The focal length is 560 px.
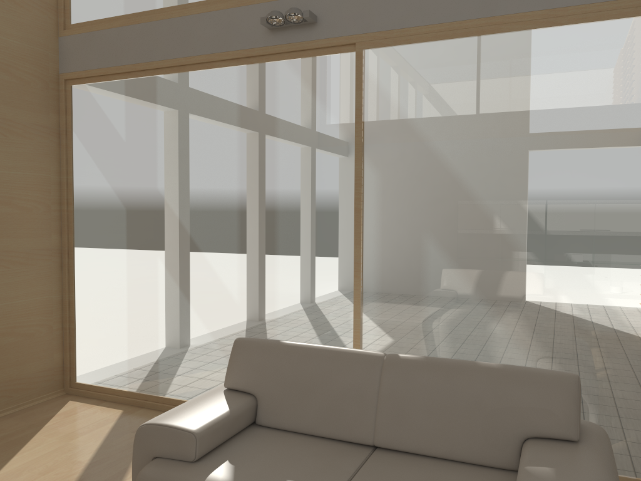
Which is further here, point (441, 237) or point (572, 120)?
point (441, 237)

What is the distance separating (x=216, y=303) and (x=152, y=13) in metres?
2.27

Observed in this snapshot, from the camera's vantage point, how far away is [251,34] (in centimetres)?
389

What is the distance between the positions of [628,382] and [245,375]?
82.3 inches

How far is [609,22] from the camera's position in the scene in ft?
9.87

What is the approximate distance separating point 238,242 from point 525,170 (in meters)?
2.01

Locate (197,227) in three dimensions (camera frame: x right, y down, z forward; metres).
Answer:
(-0.92, -0.10, 4.17)

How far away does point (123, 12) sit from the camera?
4.37m

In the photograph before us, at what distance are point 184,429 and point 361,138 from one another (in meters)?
2.06

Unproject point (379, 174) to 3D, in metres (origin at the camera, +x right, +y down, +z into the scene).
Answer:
(0.38, -0.42, 3.56)

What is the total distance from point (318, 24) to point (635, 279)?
2.47 metres

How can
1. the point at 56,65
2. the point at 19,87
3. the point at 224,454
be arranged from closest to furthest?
the point at 224,454, the point at 19,87, the point at 56,65

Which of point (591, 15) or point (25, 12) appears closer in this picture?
point (591, 15)

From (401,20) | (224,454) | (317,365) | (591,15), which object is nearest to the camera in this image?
(224,454)

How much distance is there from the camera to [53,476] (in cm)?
324

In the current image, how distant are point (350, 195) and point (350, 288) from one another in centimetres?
62

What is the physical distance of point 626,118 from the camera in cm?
299

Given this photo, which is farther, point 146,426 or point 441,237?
point 441,237

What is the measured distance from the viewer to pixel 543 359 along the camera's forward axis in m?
3.21

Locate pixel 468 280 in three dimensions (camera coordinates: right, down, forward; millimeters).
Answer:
(897, 245, 3362)

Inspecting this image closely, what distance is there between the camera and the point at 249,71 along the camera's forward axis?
12.9ft

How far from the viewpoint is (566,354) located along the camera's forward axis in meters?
3.16

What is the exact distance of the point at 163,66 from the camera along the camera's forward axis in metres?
4.20
